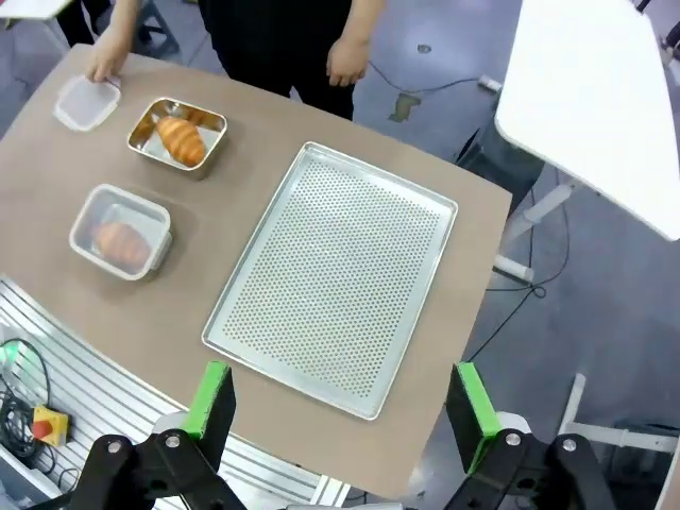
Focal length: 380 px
Operator: Before I pick it up, is the perforated metal tray wider than 70 cm? Write 1 for yes and 0 for no.
Robot: 0
Operator: Roughly how far is the perforated metal tray at pixel (322,300) from the bread at pixel (181,137) in the actual scene, in cm?
Robot: 39.3 cm
